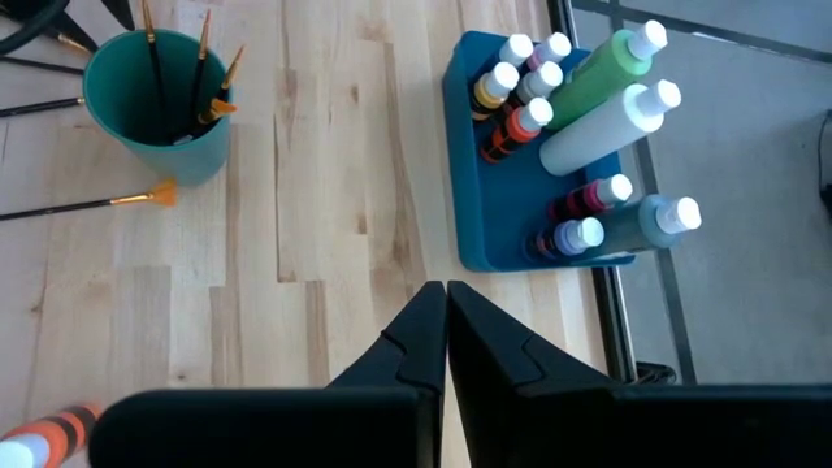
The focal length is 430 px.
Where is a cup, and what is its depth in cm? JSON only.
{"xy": [120, 79], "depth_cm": 28.9}
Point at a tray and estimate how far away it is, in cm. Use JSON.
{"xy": [503, 193], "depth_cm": 49.0}
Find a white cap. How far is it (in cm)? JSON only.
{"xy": [677, 215], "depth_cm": 34.7}
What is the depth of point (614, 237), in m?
0.398
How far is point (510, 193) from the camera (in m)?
0.493
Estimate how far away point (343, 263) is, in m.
0.412
